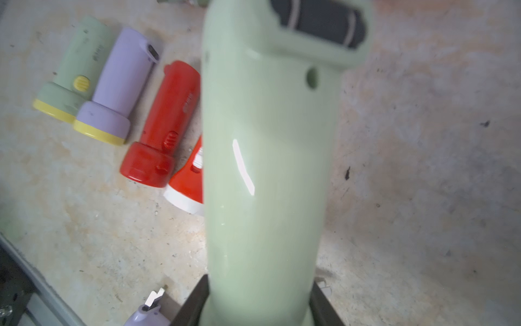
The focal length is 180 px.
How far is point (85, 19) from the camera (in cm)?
21.4
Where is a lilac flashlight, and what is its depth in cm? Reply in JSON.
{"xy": [102, 121], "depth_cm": 19.2}
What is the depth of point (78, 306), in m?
0.23
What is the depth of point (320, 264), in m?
0.17
